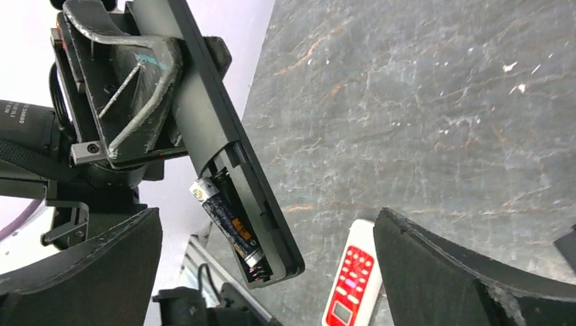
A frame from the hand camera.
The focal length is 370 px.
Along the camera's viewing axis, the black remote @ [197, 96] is 150 millimetres out.
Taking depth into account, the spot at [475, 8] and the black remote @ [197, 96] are 344 millimetres apart.
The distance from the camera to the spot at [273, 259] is 135 millimetres.
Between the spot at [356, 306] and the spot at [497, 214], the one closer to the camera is the spot at [497, 214].
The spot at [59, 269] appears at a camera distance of 82 millimetres.
